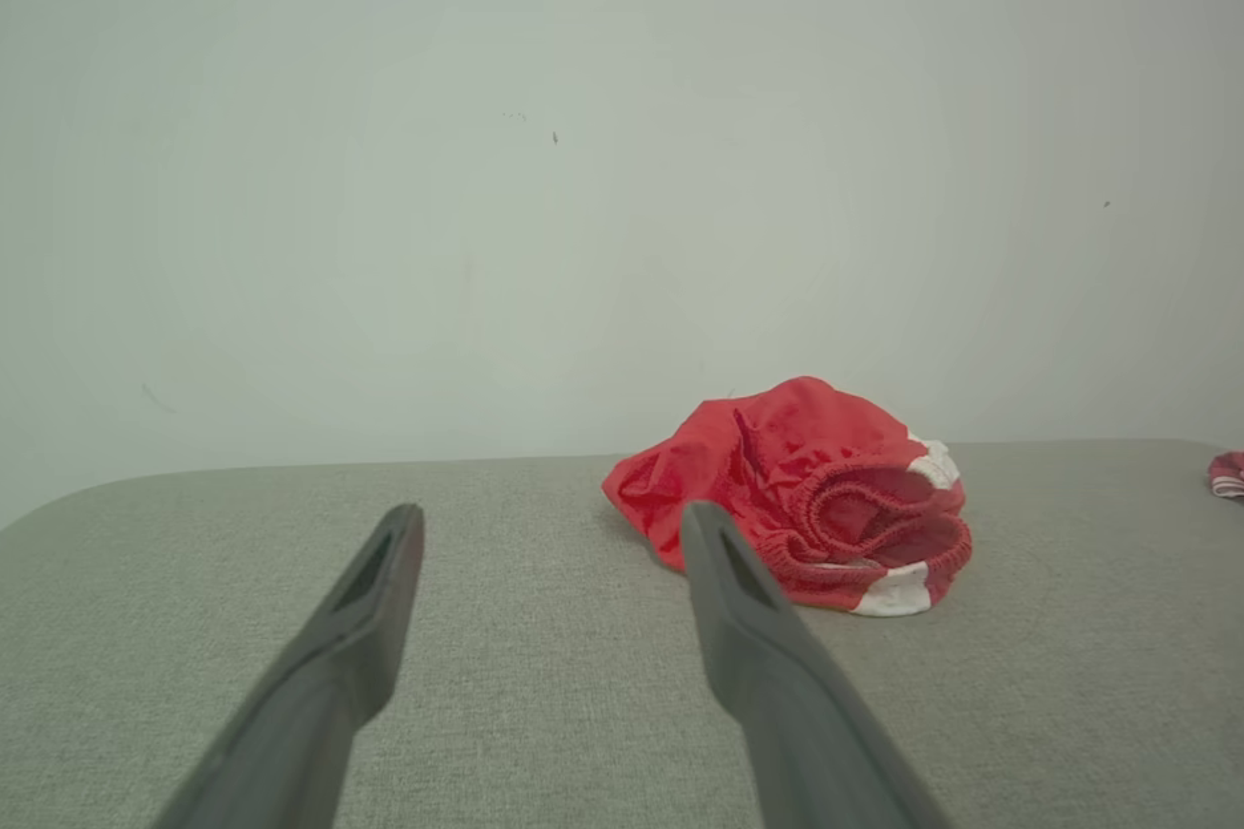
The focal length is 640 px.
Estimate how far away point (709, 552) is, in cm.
9.7
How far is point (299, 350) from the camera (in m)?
0.642
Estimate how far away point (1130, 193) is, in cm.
63.2
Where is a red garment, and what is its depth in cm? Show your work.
Pixel: (836, 486)
Edge pixels: (652, 448), (969, 534)
Size in pixels = sqrt((969 - 652)^2 + (534 - 448)^2) = 328 px
Real size ≈ 16.7 cm
Depth = focal length * real size / size in pixels = 640 * 16.7 / 328 = 32.6 cm
